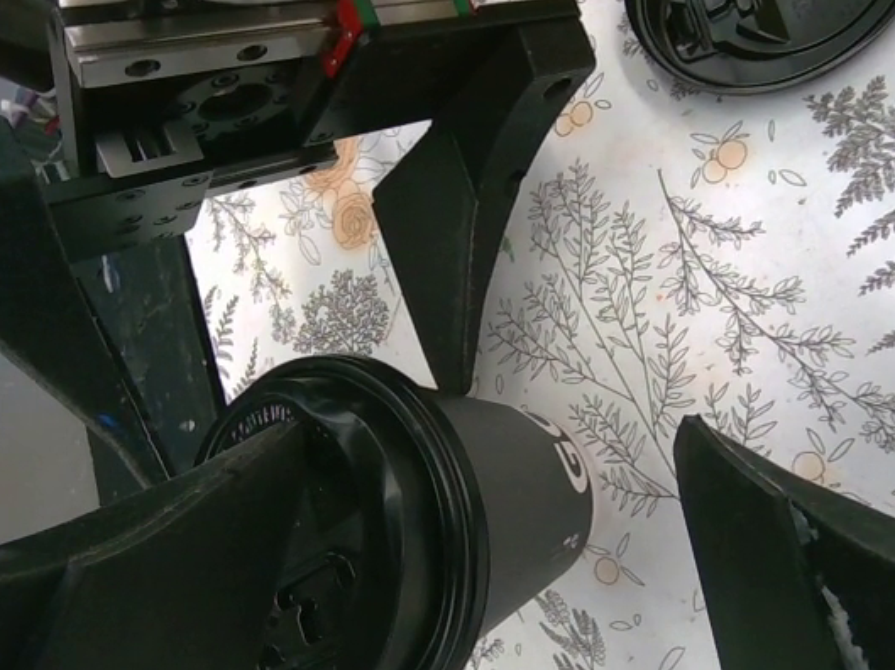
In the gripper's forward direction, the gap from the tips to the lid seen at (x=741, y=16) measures 14.5 cm.
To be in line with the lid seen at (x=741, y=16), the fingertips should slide 8.2 cm right.
